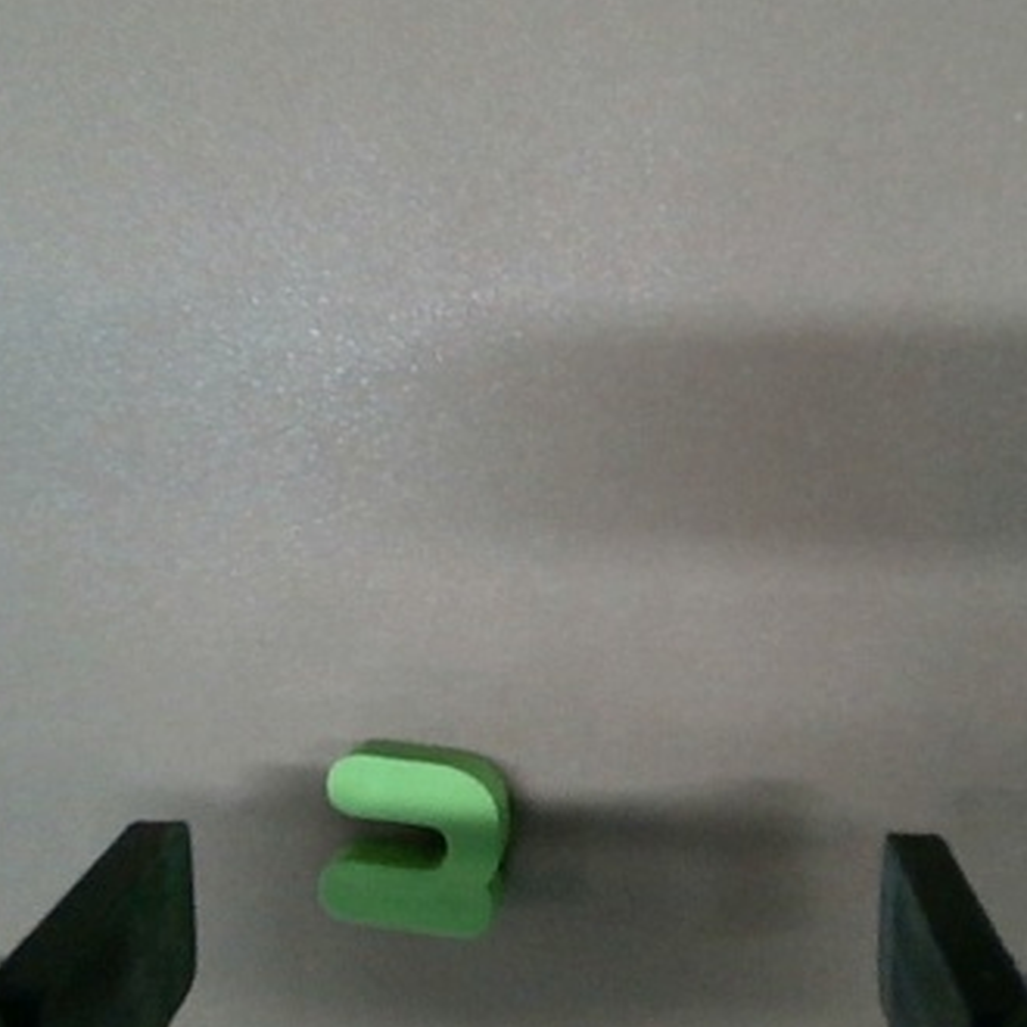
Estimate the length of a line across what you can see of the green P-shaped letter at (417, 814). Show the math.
Real span ≈ 2.4 cm
Opposite edges: (402, 927), (426, 748)
Apparent span = √((426 - 402)² + (927 - 748)²) = 181 px
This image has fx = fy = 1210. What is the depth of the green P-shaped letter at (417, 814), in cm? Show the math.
Depth = focal length · real span / apparent span = 1210 · 2.4 / 181 = 16.0 cm
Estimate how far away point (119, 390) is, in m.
0.170
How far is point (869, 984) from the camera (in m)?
0.165
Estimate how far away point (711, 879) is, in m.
0.166
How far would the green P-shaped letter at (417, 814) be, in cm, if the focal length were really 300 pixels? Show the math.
Depth = focal length · real span / apparent span = 300 · 2.4 / 181 = 4.0 cm
